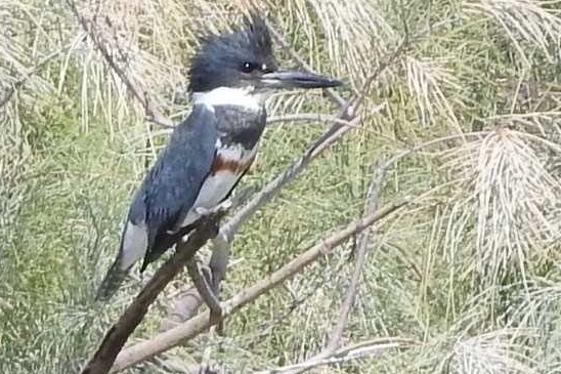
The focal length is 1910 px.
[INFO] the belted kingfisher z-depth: 1.96 m.
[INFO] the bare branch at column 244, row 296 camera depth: 1.75 m.
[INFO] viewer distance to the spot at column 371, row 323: 2.41 m.
